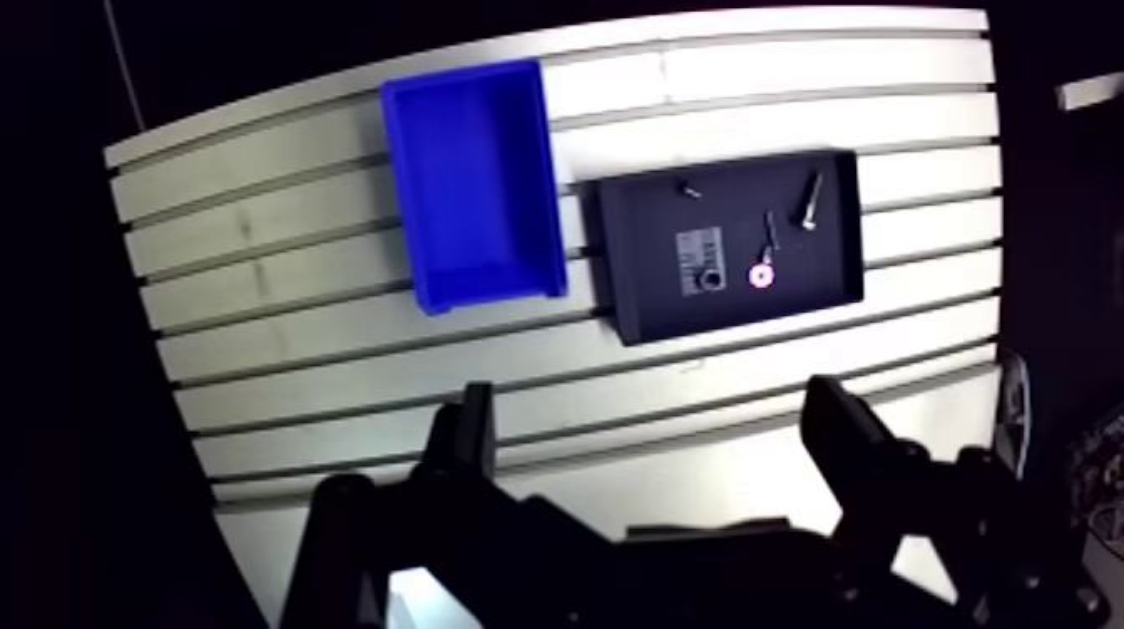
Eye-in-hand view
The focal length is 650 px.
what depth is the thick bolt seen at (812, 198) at About 473 mm
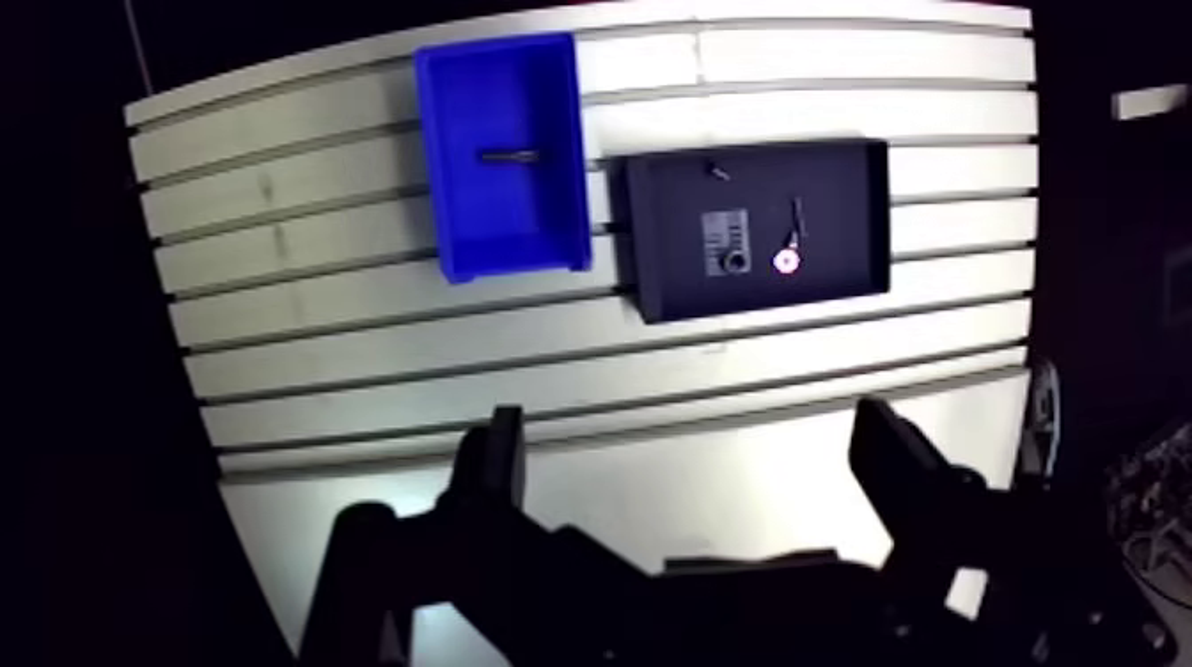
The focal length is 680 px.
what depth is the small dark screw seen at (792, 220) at About 515 mm
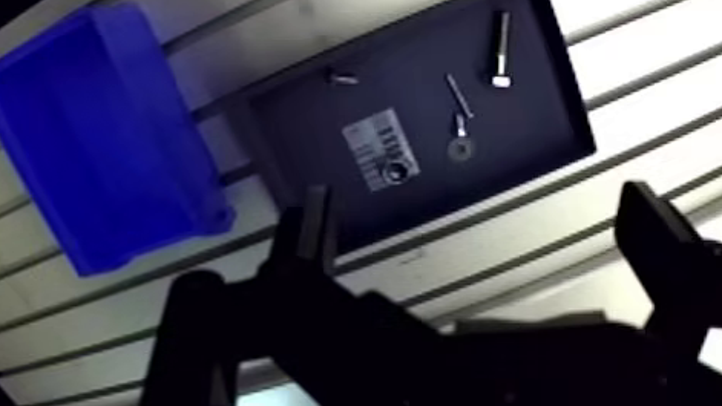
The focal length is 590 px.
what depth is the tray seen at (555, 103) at About 384 mm
